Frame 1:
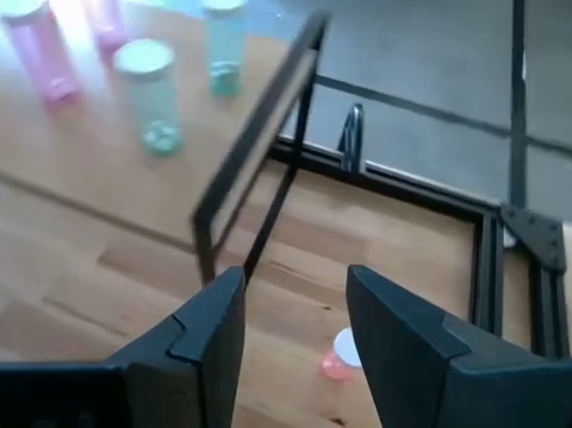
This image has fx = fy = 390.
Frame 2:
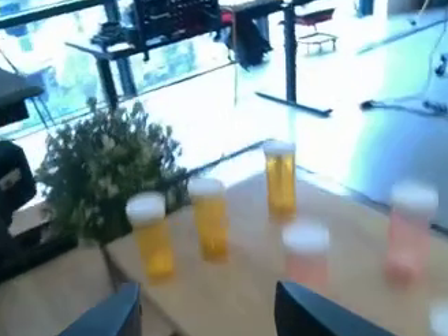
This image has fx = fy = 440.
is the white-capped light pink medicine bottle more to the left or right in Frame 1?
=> left
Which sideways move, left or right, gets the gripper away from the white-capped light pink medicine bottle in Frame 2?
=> left
